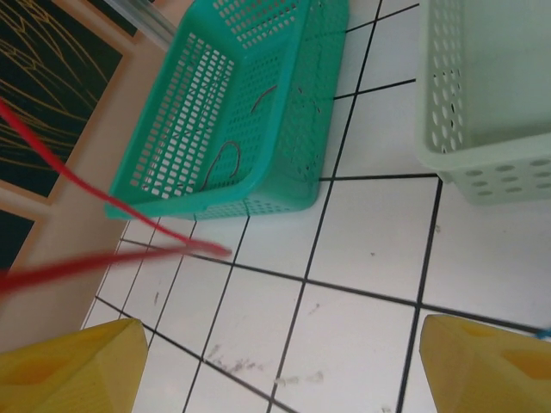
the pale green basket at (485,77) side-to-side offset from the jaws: right by 161 millimetres
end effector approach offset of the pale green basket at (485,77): 213 millimetres
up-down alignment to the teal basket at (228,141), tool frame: down by 52 millimetres
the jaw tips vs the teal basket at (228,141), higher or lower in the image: lower
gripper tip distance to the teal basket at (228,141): 402 millimetres
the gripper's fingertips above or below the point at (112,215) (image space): below
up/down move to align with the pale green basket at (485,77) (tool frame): up by 48 millimetres
